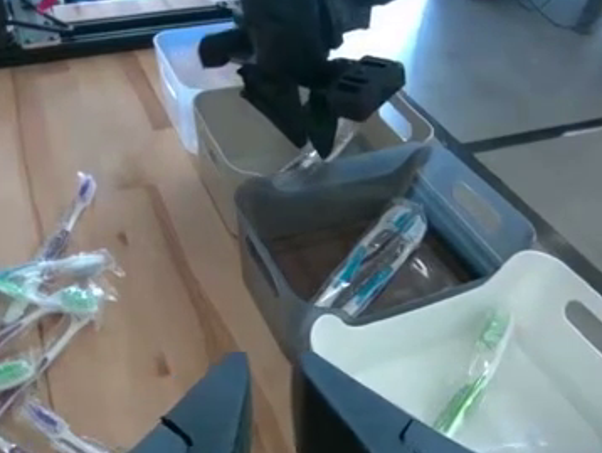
Q1. Which ways, and how much each, should the gripper shift so its fingertips land on the white bin at pixel (577,403)? Tell me briefly.
A1. It's 234 mm to the right, 156 mm down and 233 mm forward.

Q2. Distance of the grey bin at pixel (305,214) from the lens? Tell me briefly.
A2. It's roughly 474 mm from the lens.

Q3. Is the grey bin at pixel (305,214) leftwards compared to the claw?
A3. No

